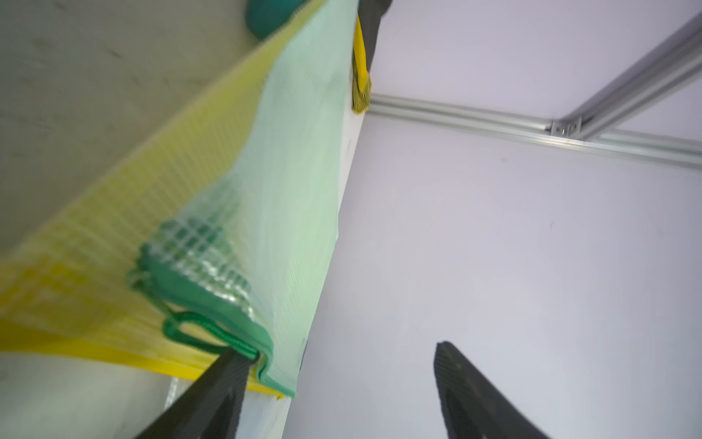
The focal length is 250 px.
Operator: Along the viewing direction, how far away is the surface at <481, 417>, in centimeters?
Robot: 6.6 cm
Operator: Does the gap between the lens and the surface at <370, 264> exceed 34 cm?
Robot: yes
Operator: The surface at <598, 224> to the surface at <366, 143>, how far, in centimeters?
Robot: 46.1 cm
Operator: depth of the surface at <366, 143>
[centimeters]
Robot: 54.8 cm
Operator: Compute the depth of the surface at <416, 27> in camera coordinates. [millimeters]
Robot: 365 mm
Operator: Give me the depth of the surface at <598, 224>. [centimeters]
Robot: 44.9 cm
